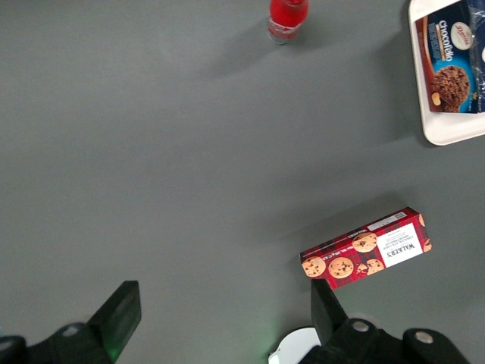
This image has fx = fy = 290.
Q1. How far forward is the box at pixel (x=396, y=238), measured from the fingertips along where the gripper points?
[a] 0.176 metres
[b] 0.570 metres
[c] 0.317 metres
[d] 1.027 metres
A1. c

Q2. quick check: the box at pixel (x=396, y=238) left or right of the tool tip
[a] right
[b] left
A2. a

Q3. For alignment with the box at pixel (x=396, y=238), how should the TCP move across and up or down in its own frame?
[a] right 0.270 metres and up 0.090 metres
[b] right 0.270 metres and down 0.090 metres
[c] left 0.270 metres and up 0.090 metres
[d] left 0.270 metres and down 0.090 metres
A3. b

